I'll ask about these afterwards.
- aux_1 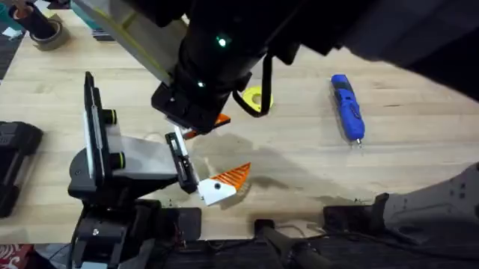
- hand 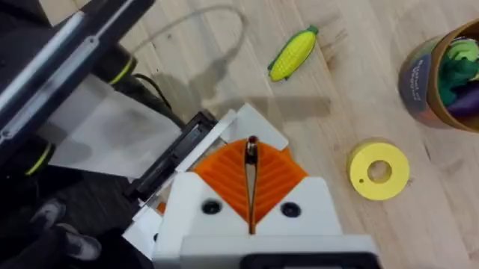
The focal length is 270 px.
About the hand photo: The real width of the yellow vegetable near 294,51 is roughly 37 mm.
